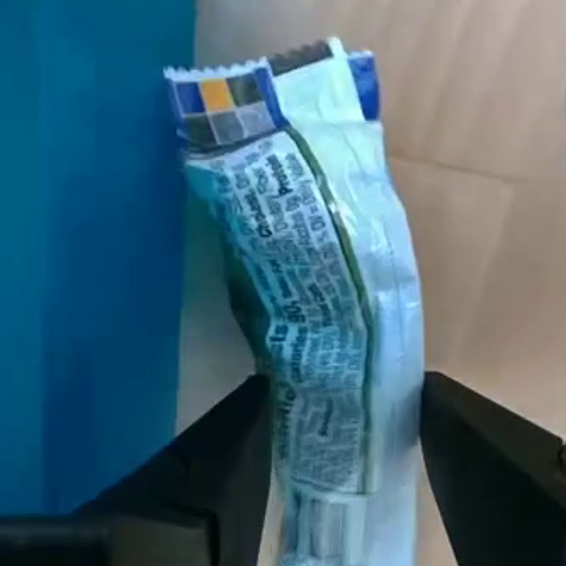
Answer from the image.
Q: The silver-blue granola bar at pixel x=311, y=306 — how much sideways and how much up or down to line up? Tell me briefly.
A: 6 mm left and 22 mm up.
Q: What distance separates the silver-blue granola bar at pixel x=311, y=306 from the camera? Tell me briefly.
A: I'd estimate 93 mm.
